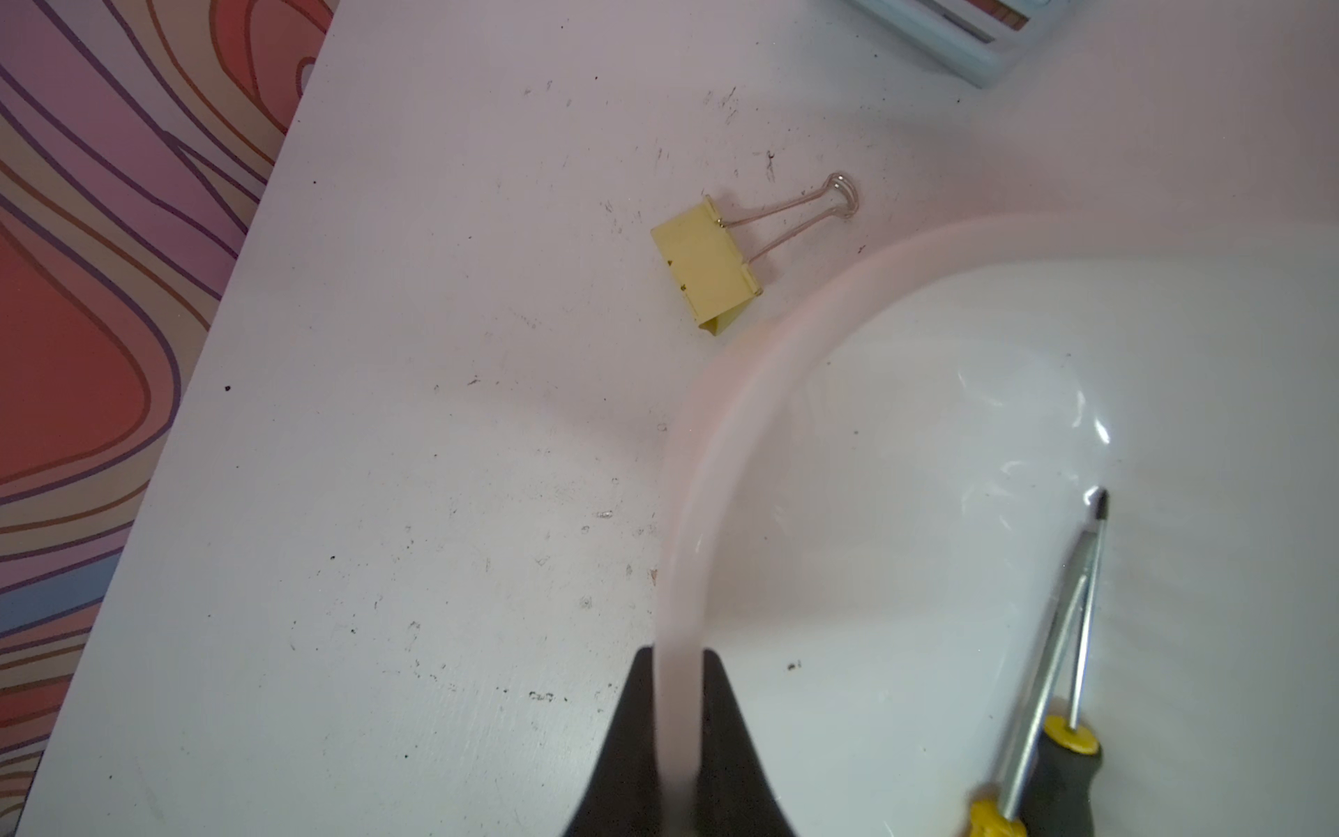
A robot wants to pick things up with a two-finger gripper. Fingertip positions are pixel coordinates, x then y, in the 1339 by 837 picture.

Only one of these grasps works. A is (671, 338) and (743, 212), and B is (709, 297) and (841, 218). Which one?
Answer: A

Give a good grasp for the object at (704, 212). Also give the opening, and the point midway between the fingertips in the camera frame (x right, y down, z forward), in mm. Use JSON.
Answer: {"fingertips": [[659, 306], [764, 247]], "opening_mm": 57, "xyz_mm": [20, -62, 229]}

